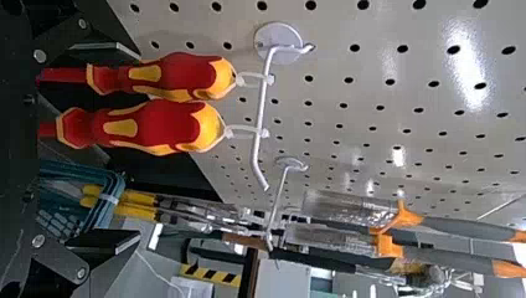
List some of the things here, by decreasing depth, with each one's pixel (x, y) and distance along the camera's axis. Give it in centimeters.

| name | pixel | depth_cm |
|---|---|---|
| white metal hook | [289, 163] | 32.3 |
| yellow handled tool | [144, 199] | 31.2 |
| yellow handled tool | [149, 214] | 30.5 |
| orange gray handled tool | [380, 215] | 26.9 |
| orange gray handled tool | [319, 236] | 26.0 |
| white metal hook | [263, 87] | 16.4 |
| orange gray handled tool | [178, 76] | 16.3 |

